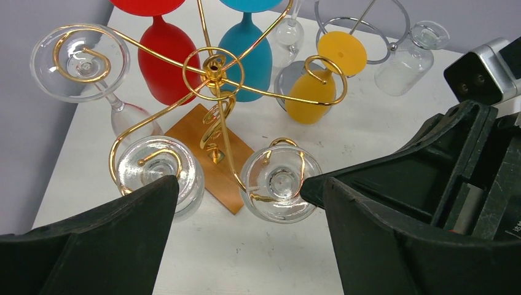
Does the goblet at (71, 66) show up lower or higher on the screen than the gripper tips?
In the 2D image, the goblet at (71, 66) appears higher than the gripper tips.
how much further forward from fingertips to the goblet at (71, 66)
Looks like 9.8 centimeters.
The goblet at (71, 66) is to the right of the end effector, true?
No
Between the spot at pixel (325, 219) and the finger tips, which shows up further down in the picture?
The spot at pixel (325, 219) is further down in the picture.
